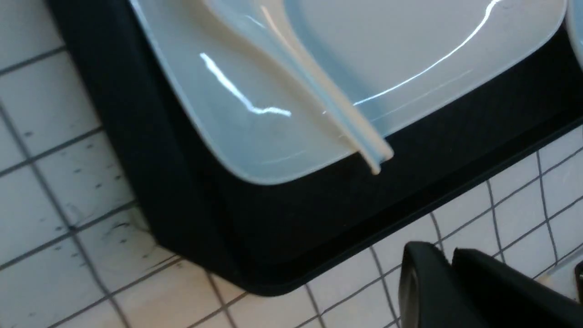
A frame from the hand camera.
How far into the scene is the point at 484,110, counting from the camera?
It's about 26.7 cm away.

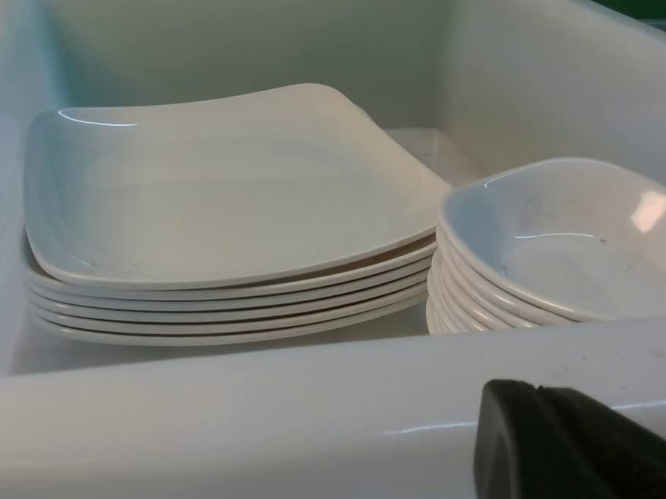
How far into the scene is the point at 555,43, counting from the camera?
It's about 45.7 cm away.

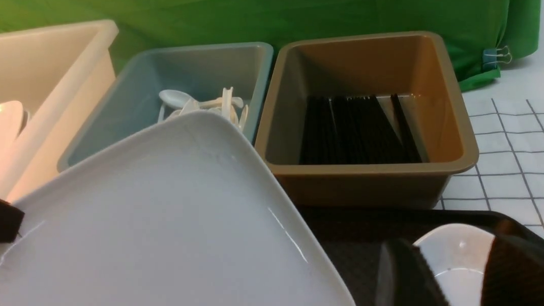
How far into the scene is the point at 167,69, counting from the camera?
It's about 75.5 cm away.

